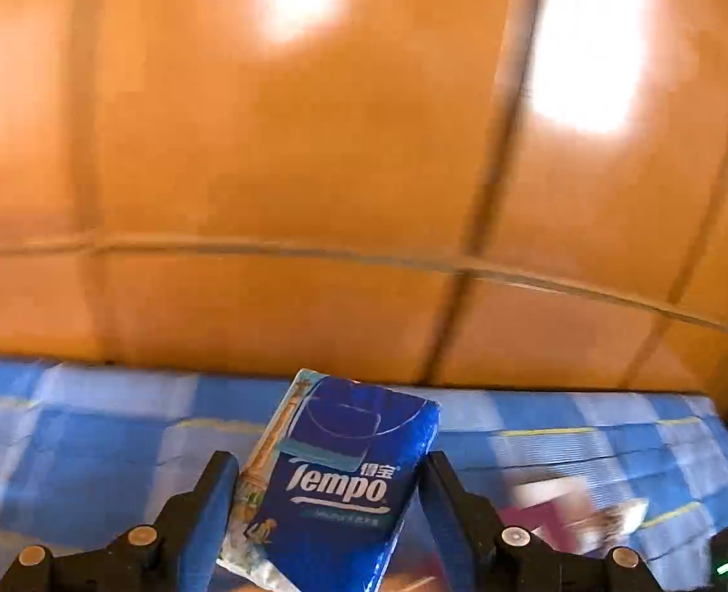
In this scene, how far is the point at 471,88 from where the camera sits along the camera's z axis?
0.310m

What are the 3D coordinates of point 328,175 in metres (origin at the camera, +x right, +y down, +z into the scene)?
(-0.030, -0.107, 0.338)

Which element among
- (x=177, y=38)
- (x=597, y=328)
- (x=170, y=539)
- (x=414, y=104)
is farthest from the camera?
(x=597, y=328)

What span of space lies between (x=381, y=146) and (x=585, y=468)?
1.443ft

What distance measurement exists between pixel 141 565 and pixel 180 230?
0.335 meters

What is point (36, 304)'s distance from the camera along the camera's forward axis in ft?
1.113

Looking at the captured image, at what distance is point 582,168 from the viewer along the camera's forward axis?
36.3 centimetres

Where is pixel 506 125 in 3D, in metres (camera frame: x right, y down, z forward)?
(0.136, -0.164, 0.333)

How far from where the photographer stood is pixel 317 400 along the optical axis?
0.119 meters

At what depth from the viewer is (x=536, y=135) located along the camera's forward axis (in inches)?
13.39

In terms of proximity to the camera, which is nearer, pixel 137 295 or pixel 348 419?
pixel 348 419

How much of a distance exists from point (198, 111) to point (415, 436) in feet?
1.000

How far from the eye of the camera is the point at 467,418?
44.5 centimetres

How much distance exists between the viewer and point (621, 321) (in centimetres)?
49.4

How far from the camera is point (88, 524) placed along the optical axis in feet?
0.756

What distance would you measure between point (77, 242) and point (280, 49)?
0.266 m

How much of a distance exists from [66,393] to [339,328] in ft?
1.055

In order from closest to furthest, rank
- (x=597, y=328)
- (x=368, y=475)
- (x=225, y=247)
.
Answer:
(x=368, y=475), (x=225, y=247), (x=597, y=328)

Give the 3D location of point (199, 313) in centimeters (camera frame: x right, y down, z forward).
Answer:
(-17.2, 1.5, 38.8)

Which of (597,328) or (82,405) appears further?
(597,328)

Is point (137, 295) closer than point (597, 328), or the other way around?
point (137, 295)

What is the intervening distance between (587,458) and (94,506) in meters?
0.562

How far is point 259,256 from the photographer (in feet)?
1.206
